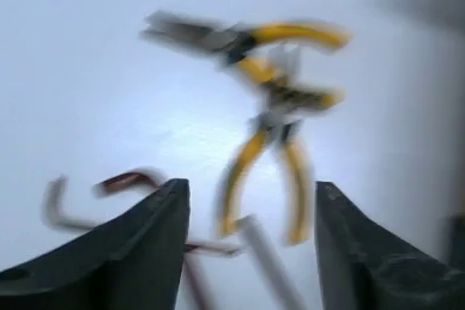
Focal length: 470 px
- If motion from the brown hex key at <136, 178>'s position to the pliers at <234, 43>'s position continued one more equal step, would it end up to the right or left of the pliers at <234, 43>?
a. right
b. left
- a. right
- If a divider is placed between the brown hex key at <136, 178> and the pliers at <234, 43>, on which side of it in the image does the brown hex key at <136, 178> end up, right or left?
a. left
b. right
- a. left
